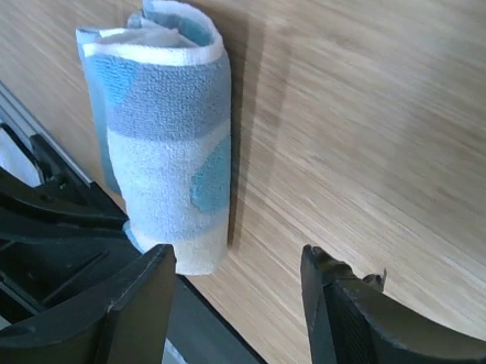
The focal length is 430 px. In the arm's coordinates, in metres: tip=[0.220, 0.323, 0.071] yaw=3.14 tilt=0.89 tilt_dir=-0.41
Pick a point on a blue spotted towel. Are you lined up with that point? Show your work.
Blue spotted towel: pixel (158, 70)
Where the gripper would land if lowered straight down: (341, 196)
Gap right in the image ≈ -0.064 m
Gap up in the image ≈ 0.047 m
Image right, in the arm's axes = (cos(yaw), sin(yaw)) = (cos(3.14), sin(3.14)) = (-1.000, 0.002)
Image up, in the arm's axes = (-sin(yaw), cos(yaw)) = (-0.002, -1.000)
Move = gap right × image right + gap up × image up = -0.064 × (-1.000, 0.002) + 0.047 × (-0.002, -1.000) = (0.064, -0.047) m
Goal = tip + move = (0.220, 0.323) + (0.064, -0.047) = (0.284, 0.276) m
Length of the move = √(0.064² + (-0.047)²) = 0.079 m
Lined up (within 0.02 m)? 0.079 ≥ 0.02, so no
